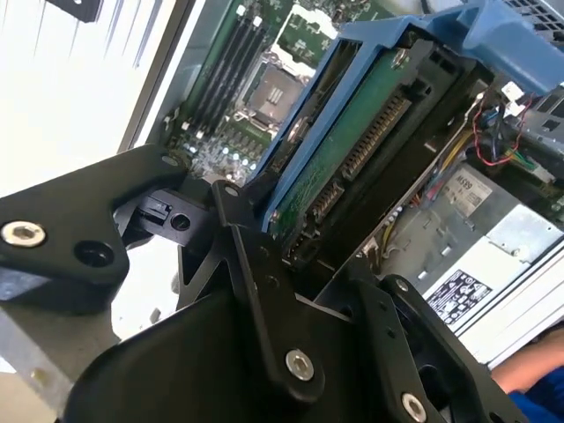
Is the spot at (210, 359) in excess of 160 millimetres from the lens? No.
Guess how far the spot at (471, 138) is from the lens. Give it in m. ~0.394 metres.
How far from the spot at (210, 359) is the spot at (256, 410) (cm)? ~1.2 centimetres.
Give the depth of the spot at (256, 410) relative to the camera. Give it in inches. ~2.4 inches.
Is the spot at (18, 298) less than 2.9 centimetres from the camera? No.
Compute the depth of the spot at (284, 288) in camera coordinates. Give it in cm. ~8.2 centimetres.
